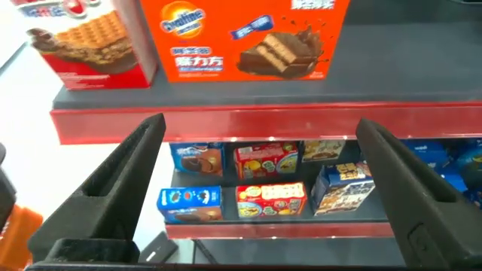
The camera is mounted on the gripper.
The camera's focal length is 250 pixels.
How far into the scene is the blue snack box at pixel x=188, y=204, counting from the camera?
51.1 cm or so.
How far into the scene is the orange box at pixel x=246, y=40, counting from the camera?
22.7 cm or so.
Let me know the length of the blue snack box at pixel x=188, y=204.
13.2 cm, roughly.
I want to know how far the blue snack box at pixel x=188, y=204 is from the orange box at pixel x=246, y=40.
Around 38.1 cm, point to point.
